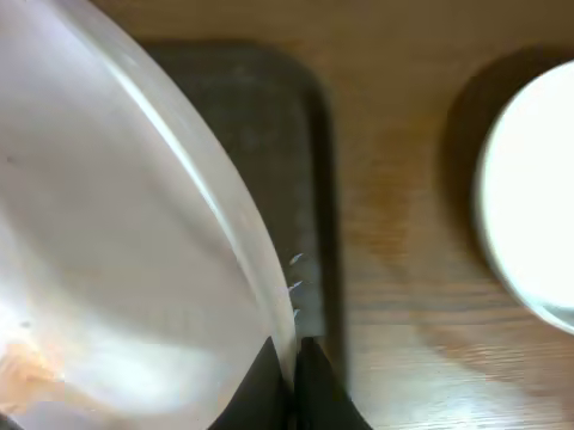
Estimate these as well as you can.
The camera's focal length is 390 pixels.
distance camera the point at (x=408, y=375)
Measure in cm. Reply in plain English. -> The distance between the lens and the point at (x=408, y=375) is 26 centimetres.
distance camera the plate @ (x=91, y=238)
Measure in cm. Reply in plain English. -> The distance between the lens and the plate @ (x=91, y=238) is 12 centimetres.
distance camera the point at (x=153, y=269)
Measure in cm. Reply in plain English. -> The distance between the lens and the point at (x=153, y=269) is 12 centimetres.
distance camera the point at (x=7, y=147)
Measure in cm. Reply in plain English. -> The distance between the lens and the point at (x=7, y=147) is 11 centimetres.
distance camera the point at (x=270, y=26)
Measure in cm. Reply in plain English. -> The distance between the lens and the point at (x=270, y=26) is 26 centimetres.
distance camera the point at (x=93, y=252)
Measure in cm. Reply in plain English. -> The distance between the lens and the point at (x=93, y=252) is 12 centimetres.
